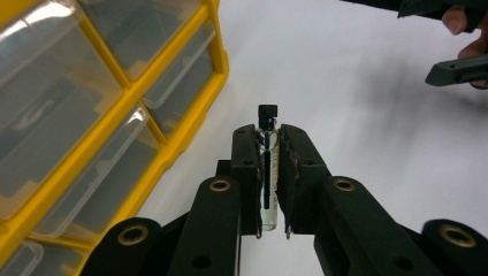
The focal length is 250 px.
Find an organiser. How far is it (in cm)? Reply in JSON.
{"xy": [51, 227], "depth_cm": 16.9}
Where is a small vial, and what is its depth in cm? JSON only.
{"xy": [268, 137], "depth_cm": 8.8}
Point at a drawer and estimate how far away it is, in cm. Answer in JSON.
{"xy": [60, 89], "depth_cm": 15.1}
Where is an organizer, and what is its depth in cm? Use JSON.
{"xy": [114, 66], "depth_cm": 17.7}
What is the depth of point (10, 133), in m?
0.136
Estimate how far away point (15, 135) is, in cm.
13.8
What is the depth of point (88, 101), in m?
0.172
